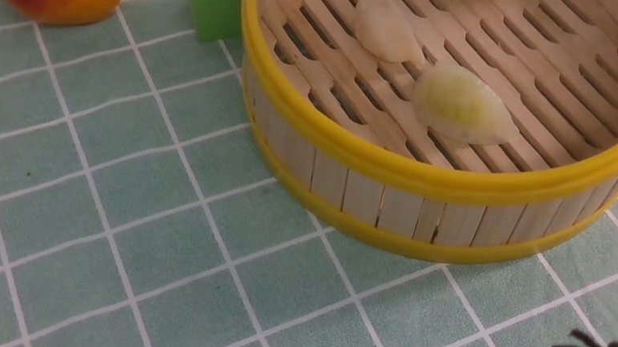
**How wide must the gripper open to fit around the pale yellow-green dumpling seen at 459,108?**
approx. 1.2 inches

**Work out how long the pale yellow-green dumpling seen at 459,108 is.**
approx. 2.2 inches

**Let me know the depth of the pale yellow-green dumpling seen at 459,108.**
approx. 14.1 inches

